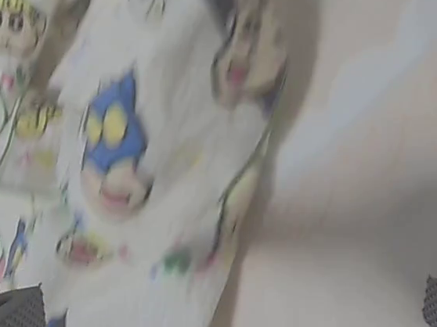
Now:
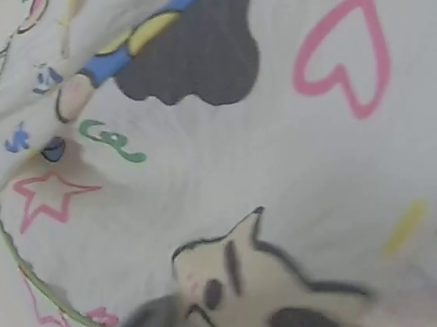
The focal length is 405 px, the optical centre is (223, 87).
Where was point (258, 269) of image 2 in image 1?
out of view
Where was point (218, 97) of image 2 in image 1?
out of view
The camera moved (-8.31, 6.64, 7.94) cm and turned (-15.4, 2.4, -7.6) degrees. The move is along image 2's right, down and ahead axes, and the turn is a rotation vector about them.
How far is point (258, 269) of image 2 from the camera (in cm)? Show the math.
In image 1: out of view, so can't triangulate
Estimated depth ≈ 7.5 cm
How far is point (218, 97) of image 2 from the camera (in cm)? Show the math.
In image 1: out of view, so can't triangulate
Estimated depth ≈ 8.7 cm
